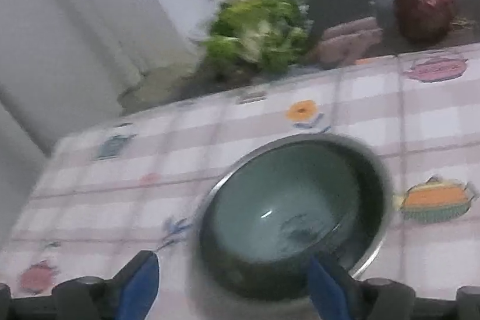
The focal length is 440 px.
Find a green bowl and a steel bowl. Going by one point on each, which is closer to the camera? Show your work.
Green bowl: pixel (271, 211), depth ≈ 39.0 cm
Steel bowl: pixel (377, 175), depth ≈ 31.8 cm
Compare the depths: 31.8 < 39.0
Closer: steel bowl
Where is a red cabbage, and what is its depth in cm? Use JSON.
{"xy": [423, 4], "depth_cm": 51.4}
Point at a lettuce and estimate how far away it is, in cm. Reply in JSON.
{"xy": [260, 27], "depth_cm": 66.4}
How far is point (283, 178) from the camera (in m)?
0.390
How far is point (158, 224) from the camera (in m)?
0.467
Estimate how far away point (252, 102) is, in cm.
54.6
